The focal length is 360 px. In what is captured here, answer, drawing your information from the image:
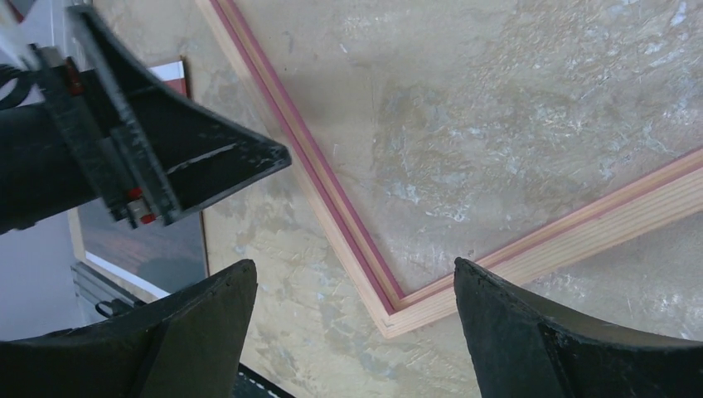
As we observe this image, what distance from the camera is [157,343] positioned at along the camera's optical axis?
0.075 meters

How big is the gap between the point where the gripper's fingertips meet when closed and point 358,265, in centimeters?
11.8

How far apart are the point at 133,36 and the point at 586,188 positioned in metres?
0.498

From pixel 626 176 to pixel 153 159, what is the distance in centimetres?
22.6

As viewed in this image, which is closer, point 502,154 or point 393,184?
point 502,154

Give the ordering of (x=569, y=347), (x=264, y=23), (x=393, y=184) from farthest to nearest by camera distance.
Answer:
1. (x=264, y=23)
2. (x=393, y=184)
3. (x=569, y=347)

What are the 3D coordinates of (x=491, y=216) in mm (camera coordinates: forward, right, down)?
(216, 80, 8)

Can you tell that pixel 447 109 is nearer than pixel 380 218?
Yes

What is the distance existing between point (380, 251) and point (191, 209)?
0.138 metres

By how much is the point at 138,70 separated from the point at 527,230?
0.218 m

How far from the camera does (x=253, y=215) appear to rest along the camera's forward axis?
13.81 inches

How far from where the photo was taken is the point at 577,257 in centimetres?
19.2

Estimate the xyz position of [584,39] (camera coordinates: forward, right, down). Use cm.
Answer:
(17.5, 11.1, -8.1)

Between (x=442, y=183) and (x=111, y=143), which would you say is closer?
(x=111, y=143)

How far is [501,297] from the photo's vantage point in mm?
99

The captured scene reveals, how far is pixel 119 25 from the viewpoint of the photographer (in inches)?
17.36

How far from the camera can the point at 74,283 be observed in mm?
733

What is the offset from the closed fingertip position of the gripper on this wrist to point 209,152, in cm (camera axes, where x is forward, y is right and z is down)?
(4.6, -7.9, -5.4)

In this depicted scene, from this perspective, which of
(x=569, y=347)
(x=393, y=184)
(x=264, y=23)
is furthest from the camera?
(x=264, y=23)

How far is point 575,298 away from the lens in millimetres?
197

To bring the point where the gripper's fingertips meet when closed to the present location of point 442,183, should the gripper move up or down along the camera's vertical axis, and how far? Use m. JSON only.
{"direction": "up", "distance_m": 0.039}

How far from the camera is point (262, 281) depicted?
360 millimetres

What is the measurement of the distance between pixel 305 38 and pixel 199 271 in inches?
11.56

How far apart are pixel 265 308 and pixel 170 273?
18.3 centimetres

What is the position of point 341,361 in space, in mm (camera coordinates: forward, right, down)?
(314, -14, 138)

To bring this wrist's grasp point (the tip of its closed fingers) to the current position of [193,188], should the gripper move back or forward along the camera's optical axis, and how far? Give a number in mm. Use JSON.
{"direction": "forward", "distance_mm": 42}

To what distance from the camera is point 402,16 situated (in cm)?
22.7
